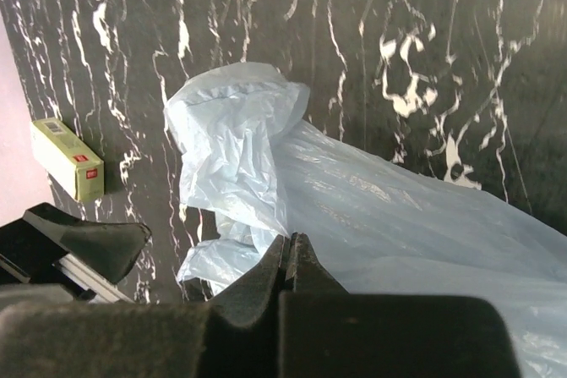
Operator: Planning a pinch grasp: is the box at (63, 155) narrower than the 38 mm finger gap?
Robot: no
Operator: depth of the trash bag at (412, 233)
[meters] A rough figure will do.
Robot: 0.19
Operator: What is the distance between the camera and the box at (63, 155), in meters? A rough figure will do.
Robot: 0.42
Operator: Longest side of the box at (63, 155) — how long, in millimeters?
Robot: 123
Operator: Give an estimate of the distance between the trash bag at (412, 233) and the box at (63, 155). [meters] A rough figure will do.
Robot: 0.42
